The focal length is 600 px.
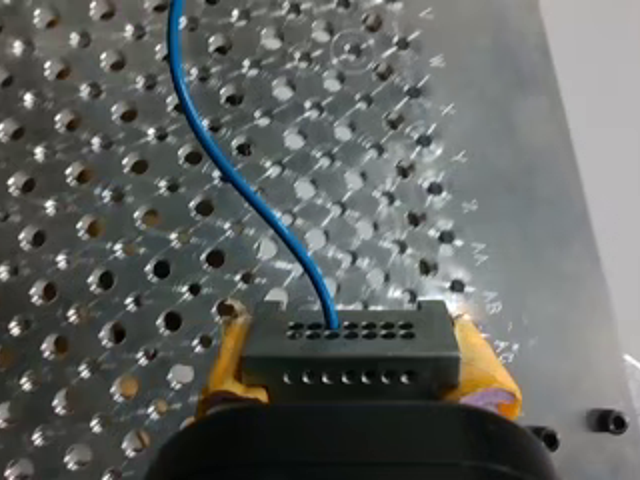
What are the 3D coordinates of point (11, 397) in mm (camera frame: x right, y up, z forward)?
(-108, -55, 214)

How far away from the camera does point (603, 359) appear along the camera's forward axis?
0.782 ft

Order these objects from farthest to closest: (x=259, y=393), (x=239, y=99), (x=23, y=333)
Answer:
(x=239, y=99), (x=23, y=333), (x=259, y=393)

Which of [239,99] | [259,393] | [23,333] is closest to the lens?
[259,393]

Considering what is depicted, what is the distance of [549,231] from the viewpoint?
24.2cm

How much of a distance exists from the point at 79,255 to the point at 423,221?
0.424ft

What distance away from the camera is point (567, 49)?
26.0cm

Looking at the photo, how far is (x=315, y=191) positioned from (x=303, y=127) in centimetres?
2.5

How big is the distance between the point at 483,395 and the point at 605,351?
15.3cm

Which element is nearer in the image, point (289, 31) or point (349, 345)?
point (349, 345)

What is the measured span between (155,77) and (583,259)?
183mm

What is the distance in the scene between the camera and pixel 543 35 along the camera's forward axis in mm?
252

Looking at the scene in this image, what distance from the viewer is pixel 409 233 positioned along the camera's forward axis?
0.235 m

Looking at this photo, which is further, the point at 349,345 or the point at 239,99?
the point at 239,99

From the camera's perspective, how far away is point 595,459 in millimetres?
233

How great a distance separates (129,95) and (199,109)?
0.085ft

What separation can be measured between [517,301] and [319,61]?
123 mm

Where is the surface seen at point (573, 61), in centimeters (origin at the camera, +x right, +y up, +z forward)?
(10.9, 7.7, 26.0)

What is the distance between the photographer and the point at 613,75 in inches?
10.32

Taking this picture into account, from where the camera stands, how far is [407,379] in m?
0.115

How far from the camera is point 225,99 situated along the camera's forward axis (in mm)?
235

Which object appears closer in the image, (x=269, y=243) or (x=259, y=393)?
(x=259, y=393)

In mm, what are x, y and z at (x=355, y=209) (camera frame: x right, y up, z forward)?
(14, 12, 234)
